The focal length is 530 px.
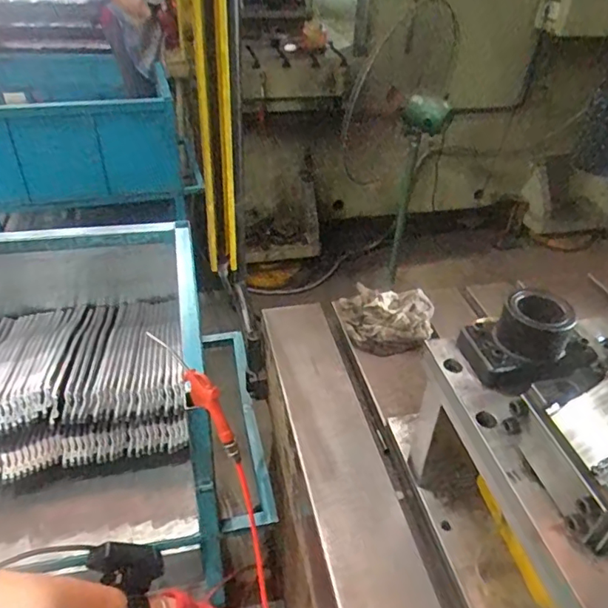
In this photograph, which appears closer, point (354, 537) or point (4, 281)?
point (354, 537)

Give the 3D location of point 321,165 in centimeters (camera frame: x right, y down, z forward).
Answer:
(9.4, -75.3, 287.7)

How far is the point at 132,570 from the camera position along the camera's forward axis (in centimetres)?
50.3

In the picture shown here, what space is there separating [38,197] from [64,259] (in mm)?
1145

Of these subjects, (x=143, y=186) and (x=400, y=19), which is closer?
(x=400, y=19)

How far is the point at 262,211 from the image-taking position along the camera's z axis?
289.5cm

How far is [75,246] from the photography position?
1.308 m

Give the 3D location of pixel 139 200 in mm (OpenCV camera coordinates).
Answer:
(-757, -478, 2437)

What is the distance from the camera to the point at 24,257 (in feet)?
4.241

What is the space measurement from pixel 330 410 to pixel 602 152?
0.521 metres

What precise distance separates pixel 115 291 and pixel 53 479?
491 mm

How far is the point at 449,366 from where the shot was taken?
58.8cm

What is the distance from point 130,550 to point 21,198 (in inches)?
81.59

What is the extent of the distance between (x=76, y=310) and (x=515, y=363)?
1.177 m

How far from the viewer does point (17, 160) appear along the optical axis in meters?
2.053

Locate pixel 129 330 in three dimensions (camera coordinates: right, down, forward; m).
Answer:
(-0.437, 0.066, 1.331)

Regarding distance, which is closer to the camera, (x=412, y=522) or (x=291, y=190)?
(x=412, y=522)

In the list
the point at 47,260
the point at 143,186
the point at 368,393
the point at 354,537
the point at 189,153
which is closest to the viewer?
the point at 354,537

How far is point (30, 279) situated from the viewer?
1.339m

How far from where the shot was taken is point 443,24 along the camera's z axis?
2111mm

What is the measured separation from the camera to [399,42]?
2.031 metres

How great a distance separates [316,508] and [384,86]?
1829mm

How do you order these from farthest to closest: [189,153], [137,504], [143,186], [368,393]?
[189,153] > [143,186] > [137,504] > [368,393]
